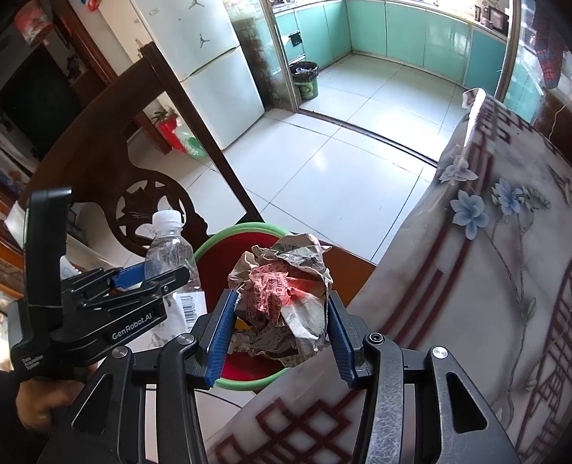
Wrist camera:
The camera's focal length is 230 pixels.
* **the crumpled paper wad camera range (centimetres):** 10.1
